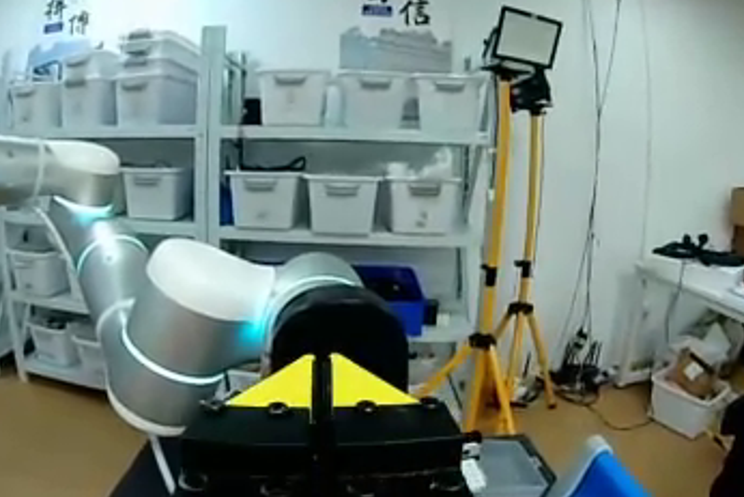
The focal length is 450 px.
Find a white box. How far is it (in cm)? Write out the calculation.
Pixel: (342, 203)
Endpoints: (310, 204), (375, 204)
Span in the image = 375 − 310 = 65 px
Actual span ≈ 24.8 cm
Distance = focal length × actual span / span in the image = 450 × 24.8 / 65 = 171.7 cm
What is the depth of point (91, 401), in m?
1.94
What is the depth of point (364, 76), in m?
1.79
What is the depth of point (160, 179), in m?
1.87
